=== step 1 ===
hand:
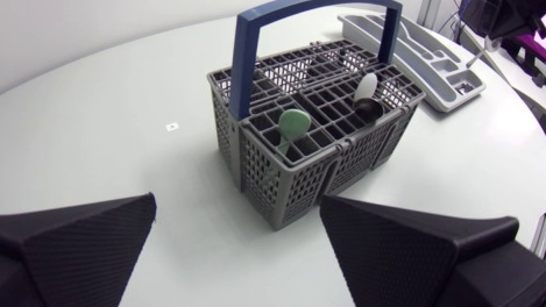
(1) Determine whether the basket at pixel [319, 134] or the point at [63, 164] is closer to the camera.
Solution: basket at pixel [319, 134]
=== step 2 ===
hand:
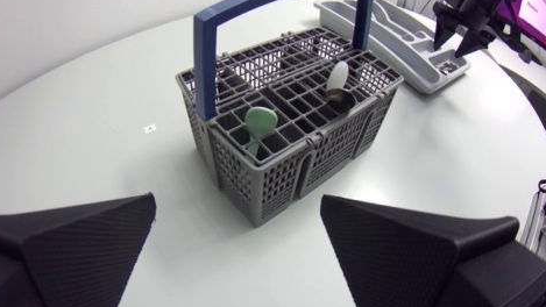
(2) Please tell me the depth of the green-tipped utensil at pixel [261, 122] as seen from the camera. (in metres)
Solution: 0.194
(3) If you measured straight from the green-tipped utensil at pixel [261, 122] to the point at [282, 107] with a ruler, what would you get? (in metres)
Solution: 0.052
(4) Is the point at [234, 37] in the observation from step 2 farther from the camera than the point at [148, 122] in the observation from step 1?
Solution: Yes
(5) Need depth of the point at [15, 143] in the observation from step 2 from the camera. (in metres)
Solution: 0.319
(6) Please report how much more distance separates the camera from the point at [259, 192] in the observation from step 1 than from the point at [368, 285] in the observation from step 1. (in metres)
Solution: 0.184
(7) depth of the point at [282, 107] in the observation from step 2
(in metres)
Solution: 0.239
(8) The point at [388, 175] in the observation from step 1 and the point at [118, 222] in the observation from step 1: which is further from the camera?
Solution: point at [388, 175] in the observation from step 1
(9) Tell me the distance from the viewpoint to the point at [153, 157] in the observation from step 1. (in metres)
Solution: 0.334
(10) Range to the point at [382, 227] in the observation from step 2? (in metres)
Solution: 0.077
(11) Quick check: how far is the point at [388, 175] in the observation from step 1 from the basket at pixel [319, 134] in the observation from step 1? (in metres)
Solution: 0.183
